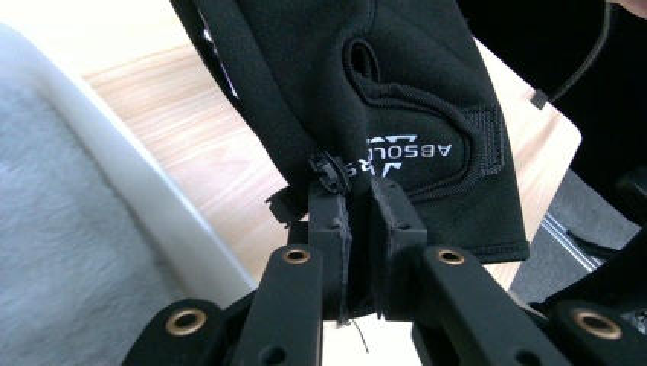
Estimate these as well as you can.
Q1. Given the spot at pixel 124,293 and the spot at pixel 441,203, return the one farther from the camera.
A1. the spot at pixel 124,293

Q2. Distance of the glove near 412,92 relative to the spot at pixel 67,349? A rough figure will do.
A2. 22 centimetres

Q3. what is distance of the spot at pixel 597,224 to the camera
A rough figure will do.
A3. 140 centimetres

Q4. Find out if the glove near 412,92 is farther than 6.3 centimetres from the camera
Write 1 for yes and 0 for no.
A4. 1

